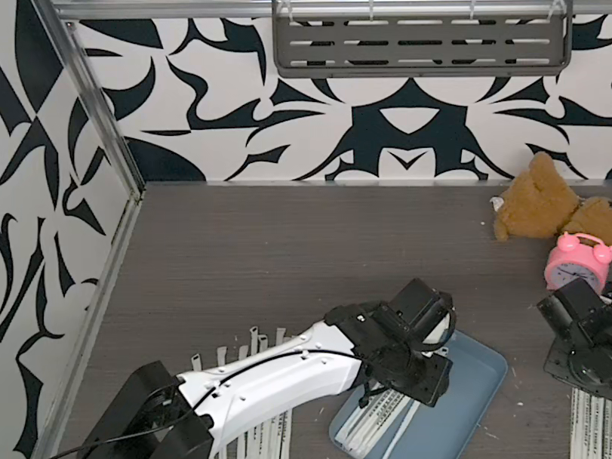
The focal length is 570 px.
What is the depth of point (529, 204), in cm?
107.6
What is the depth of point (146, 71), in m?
1.061
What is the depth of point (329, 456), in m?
0.864
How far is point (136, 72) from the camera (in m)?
1.056
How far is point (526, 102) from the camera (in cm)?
113.0
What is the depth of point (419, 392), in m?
0.746
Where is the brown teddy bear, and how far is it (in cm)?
(540, 204), 107.6 cm
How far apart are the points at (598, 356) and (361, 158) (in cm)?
75.5
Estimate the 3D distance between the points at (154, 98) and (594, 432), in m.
0.988
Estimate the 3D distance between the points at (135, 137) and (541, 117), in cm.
82.7
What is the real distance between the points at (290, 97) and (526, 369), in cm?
66.5
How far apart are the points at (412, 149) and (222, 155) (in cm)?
40.4
